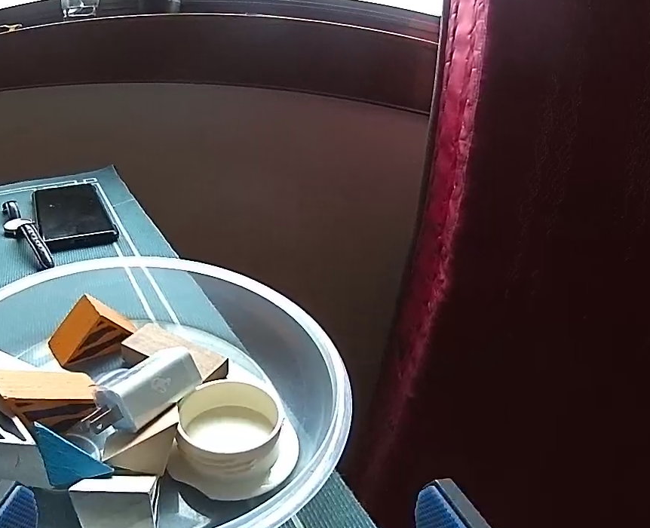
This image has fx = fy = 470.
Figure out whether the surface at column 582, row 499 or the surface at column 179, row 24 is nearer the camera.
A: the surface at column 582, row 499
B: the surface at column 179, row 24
A
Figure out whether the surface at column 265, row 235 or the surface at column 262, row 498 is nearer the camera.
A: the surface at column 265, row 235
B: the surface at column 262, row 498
B
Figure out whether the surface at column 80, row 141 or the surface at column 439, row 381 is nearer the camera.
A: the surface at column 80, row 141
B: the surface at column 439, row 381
B
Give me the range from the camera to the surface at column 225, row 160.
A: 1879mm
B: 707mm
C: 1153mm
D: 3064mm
B
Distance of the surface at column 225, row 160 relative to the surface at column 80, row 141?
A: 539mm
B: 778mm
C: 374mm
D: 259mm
D
